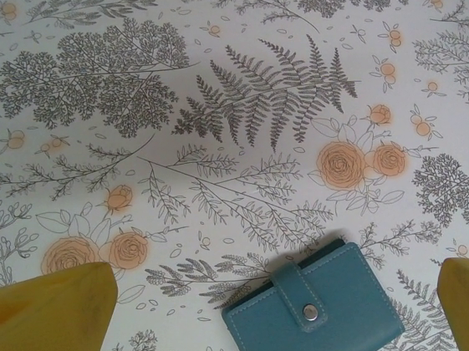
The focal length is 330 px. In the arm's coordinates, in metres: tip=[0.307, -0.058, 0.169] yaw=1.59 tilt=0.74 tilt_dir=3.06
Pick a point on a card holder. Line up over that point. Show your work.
Card holder: pixel (334, 323)
Where the gripper would land: (257, 259)
Offset right in the picture ≈ 0.051 m
Offset up in the picture ≈ -0.041 m
Picture right, in the arm's axes = (cos(yaw), sin(yaw)) = (cos(1.59), sin(1.59)) = (-0.019, 1.000)
Picture up, in the arm's axes = (-sin(yaw), cos(yaw)) = (-1.000, -0.019)
Move = offset right × picture right + offset up × picture up = 0.051 × (-0.019, 1.000) + (-0.041) × (-1.000, -0.019) = (0.040, 0.052) m
New position = tip + move = (0.307, -0.058) + (0.040, 0.052) = (0.347, -0.006) m
Length of the move = √(0.040² + 0.052²) = 0.066 m
Lined up before moving (within 0.02 m)? 0.066 ≥ 0.02, so no
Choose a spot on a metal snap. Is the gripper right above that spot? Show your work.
Metal snap: pixel (310, 312)
Where the gripper would land: (257, 259)
Offset right in the picture ≈ 0.034 m
Offset up in the picture ≈ -0.034 m
Picture right, in the arm's axes = (cos(yaw), sin(yaw)) = (cos(1.59), sin(1.59)) = (-0.019, 1.000)
Picture up, in the arm's axes = (-sin(yaw), cos(yaw)) = (-1.000, -0.019)
Move = offset right × picture right + offset up × picture up = 0.034 × (-0.019, 1.000) + (-0.034) × (-1.000, -0.019) = (0.033, 0.035) m
New position = tip + move = (0.307, -0.058) + (0.033, 0.035) = (0.340, -0.023) m
Length of the move = √(0.033² + 0.035²) = 0.048 m
Lined up (within 0.02 m)? 0.048 ≥ 0.02, so no
